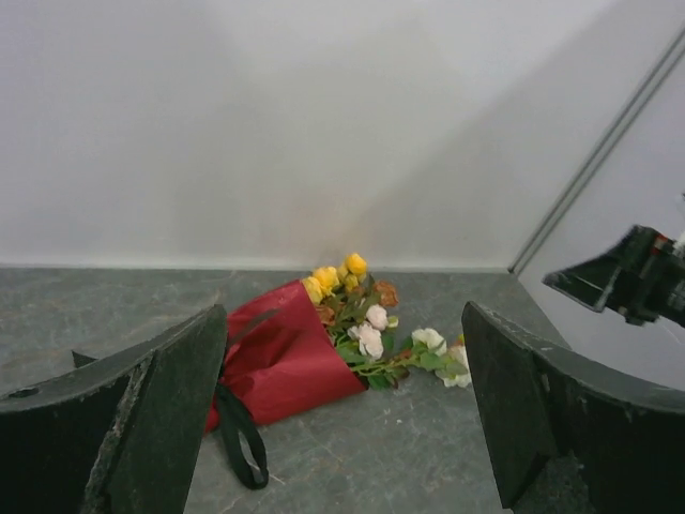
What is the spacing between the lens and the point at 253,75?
620mm

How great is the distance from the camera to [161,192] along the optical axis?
0.697m

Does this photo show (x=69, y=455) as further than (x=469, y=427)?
No

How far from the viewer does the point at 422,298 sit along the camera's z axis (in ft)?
3.040

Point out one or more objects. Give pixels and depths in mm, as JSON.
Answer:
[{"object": "cone", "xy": [284, 359], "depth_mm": 592}]

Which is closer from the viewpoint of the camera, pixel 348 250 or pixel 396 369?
pixel 396 369

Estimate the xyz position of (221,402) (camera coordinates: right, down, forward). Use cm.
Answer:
(-17.4, 19.5, 56.9)

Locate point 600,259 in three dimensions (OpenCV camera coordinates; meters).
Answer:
(0.275, 0.001, 0.453)

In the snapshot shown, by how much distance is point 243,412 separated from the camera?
1.858 feet

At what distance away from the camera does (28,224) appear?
66.6cm

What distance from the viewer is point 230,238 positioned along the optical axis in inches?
31.63

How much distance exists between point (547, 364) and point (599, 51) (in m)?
0.906

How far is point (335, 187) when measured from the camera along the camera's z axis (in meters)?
0.799

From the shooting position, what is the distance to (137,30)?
0.539 m

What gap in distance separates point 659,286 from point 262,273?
25.28 inches

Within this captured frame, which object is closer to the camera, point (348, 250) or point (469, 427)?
point (469, 427)

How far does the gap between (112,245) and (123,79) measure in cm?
29.8

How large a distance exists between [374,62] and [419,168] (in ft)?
0.771
